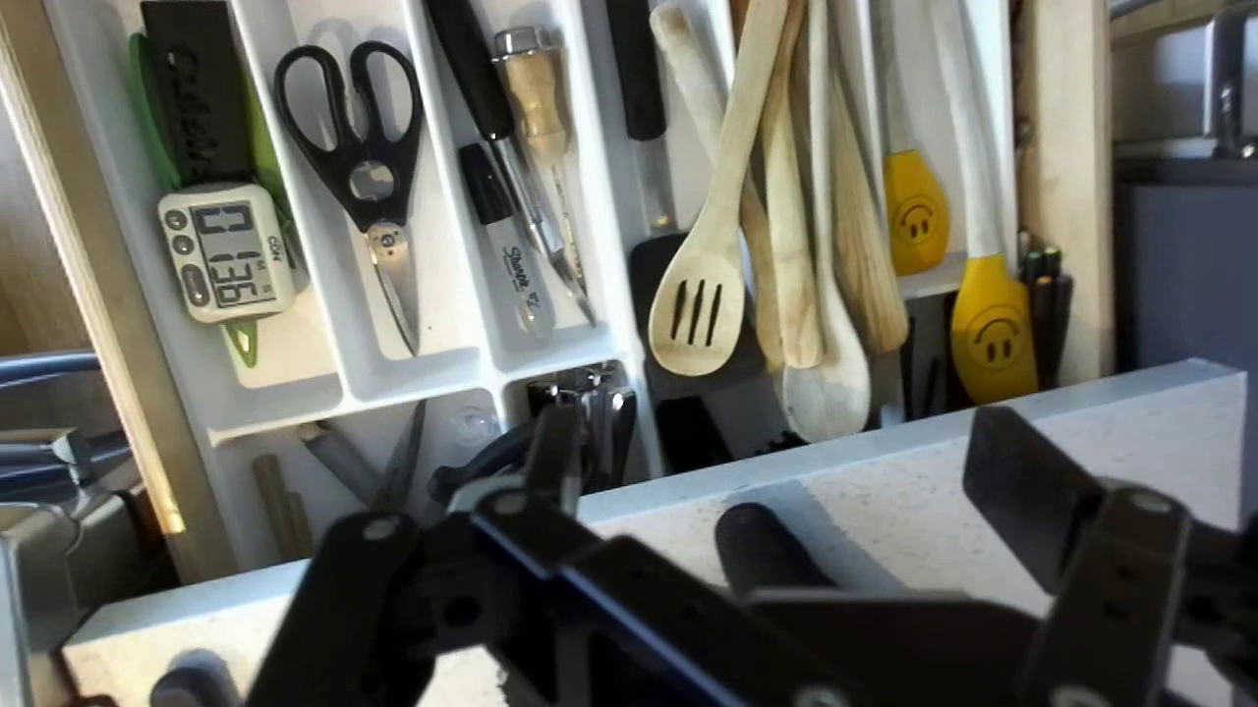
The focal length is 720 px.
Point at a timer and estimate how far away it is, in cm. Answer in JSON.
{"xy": [227, 253], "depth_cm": 44.8}
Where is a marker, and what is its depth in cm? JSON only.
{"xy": [508, 244], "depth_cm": 48.6}
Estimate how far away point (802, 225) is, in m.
0.456
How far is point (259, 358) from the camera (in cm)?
49.2
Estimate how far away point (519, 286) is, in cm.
49.4
